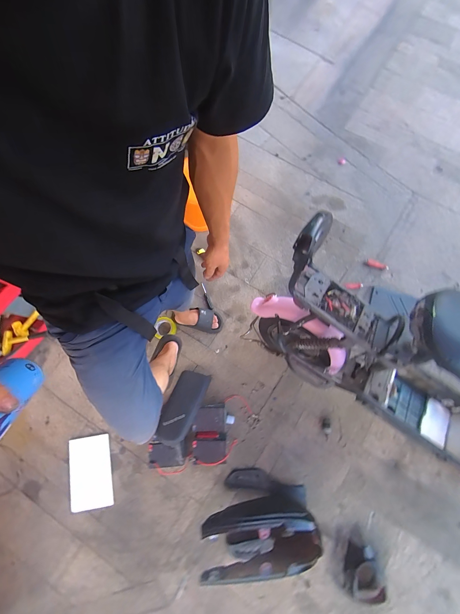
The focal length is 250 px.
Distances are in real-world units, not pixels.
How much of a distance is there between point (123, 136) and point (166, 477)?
4.253 feet

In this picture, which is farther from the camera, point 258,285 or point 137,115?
point 258,285

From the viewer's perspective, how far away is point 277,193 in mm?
1430

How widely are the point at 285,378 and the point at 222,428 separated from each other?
38.1 centimetres

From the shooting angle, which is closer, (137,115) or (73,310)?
(137,115)

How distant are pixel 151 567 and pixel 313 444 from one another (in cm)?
84.9

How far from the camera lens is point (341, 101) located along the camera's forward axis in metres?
1.45

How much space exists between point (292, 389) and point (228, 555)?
72.0cm

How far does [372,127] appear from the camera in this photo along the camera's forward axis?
1.37 meters

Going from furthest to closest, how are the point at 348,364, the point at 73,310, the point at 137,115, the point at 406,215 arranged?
the point at 406,215 → the point at 348,364 → the point at 73,310 → the point at 137,115

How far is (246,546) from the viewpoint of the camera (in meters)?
1.03

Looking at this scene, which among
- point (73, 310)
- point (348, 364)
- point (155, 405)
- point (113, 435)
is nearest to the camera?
point (73, 310)

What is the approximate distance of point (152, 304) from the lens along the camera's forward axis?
556 millimetres

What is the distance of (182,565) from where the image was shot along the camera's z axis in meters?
1.03

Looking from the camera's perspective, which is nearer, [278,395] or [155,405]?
[155,405]

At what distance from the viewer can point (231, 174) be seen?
424 mm

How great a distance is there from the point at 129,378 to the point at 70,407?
34.16 inches

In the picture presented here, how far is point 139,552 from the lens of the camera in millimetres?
1053

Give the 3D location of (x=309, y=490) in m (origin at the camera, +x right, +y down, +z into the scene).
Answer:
(0.358, 0.825, 1.119)

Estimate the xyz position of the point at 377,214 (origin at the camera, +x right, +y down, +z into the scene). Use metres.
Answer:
(0.818, -0.516, 1.383)

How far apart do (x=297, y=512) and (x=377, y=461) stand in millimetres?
479

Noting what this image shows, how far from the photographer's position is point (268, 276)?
134.1 cm

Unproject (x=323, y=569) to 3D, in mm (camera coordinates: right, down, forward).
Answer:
(385, 1077, 1021)
